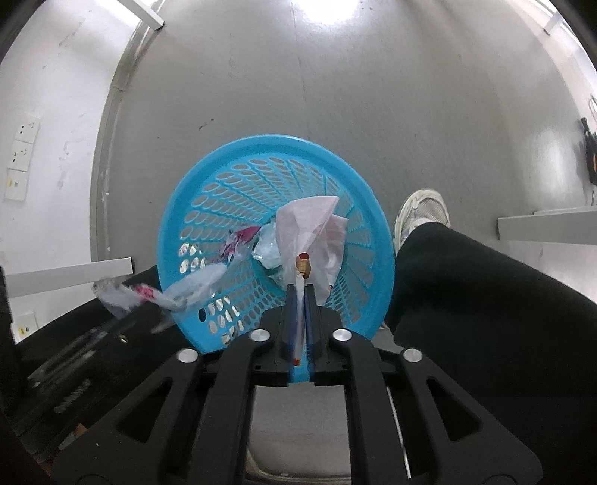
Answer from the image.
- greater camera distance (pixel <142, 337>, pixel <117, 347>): pixel <142, 337>
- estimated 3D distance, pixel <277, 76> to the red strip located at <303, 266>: 0.54 metres
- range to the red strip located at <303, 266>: 0.13 metres
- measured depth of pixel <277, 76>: 0.47 metres
